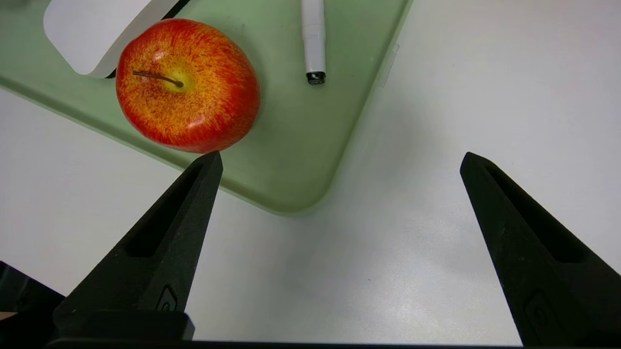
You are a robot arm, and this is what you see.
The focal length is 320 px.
Which sits closer to the camera, pixel (95, 285) or pixel (280, 148), in this frame?
a. pixel (280, 148)
b. pixel (95, 285)
Answer: b
Checking: how far is pixel (280, 34) from my camera right now?
a. 328 mm
b. 227 mm
c. 157 mm
d. 474 mm
Answer: b
How far apart, point to point, are pixel (280, 148) and pixel (508, 324)?
a. 559 mm
b. 195 mm
c. 330 mm
d. 115 mm
Answer: b
What's farther from the viewpoint: pixel (508, 324) or pixel (477, 187)?
a. pixel (477, 187)
b. pixel (508, 324)
Answer: b
Camera distance of pixel (363, 141)?
a. 369 mm
b. 132 mm
c. 221 mm
Answer: c
